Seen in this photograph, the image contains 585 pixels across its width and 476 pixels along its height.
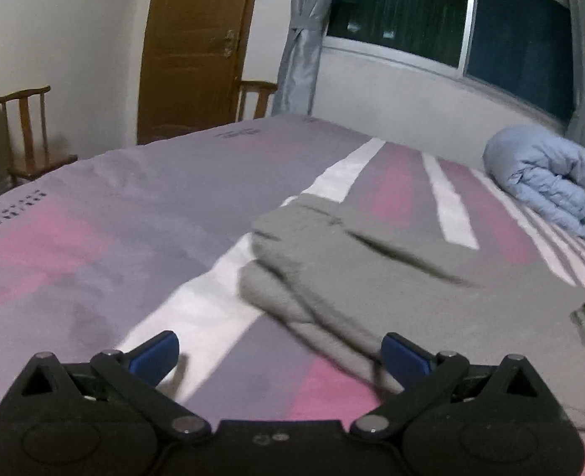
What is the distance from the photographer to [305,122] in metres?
1.083

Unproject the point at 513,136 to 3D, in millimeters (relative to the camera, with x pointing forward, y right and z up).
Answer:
(786, 719, 345)

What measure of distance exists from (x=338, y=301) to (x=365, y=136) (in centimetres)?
103.7

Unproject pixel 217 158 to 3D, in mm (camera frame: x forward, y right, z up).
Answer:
(506, -126, 137)

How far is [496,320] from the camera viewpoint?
20.3 centimetres

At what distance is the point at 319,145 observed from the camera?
748 mm

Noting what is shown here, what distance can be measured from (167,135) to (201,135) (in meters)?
1.498

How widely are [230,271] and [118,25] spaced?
2192 millimetres

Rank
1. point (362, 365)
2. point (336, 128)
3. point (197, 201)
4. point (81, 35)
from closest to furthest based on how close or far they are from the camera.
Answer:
1. point (362, 365)
2. point (197, 201)
3. point (336, 128)
4. point (81, 35)

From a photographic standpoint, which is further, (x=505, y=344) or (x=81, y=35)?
(x=81, y=35)

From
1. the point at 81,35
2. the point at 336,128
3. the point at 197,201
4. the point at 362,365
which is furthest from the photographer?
the point at 81,35

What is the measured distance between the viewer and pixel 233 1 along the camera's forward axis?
1441 mm

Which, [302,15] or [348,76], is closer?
[302,15]

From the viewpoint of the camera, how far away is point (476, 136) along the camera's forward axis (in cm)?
143.2

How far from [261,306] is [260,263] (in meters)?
0.030

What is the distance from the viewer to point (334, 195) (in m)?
0.434

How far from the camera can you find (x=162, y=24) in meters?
1.586

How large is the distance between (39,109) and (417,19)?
2086 millimetres

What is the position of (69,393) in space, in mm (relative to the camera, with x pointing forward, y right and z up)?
(56, -56, -38)

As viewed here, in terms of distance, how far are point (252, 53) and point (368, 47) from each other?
659 millimetres

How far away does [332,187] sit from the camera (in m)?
0.468

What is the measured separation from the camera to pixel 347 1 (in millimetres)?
1390

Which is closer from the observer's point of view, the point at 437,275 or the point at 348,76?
the point at 437,275
